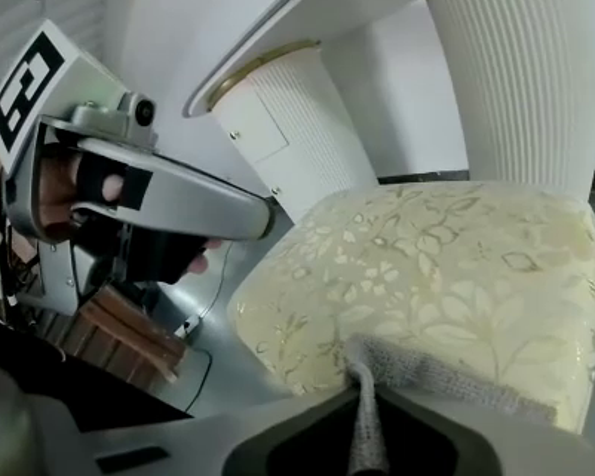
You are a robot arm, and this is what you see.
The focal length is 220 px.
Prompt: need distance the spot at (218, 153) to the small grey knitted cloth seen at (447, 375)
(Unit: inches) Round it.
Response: 86

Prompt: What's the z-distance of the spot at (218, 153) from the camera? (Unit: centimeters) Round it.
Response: 197

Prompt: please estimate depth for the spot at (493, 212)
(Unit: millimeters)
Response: 128

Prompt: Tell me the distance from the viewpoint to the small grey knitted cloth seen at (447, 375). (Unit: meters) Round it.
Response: 0.09

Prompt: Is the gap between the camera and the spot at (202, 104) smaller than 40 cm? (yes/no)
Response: no

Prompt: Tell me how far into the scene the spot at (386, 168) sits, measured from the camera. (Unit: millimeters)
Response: 1033

